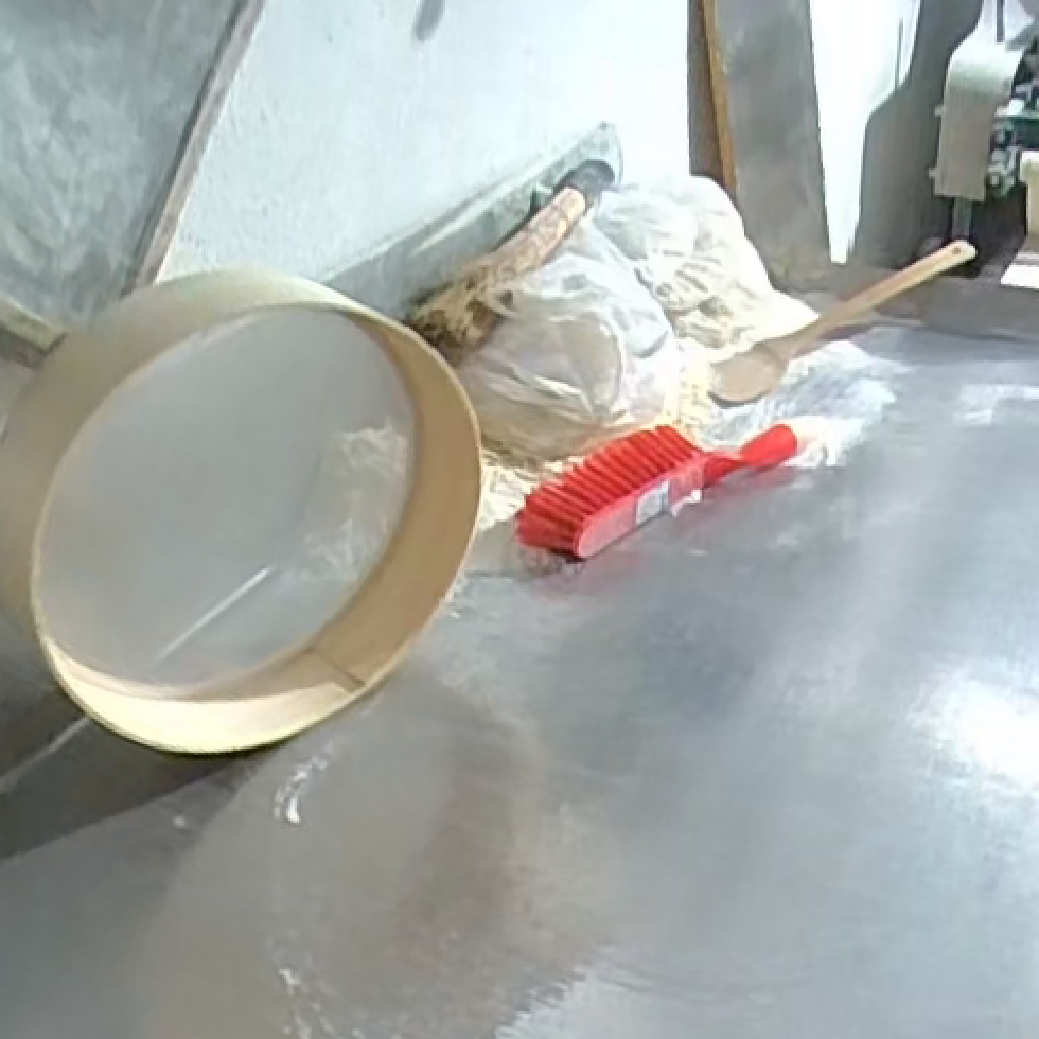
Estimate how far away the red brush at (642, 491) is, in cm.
108.4
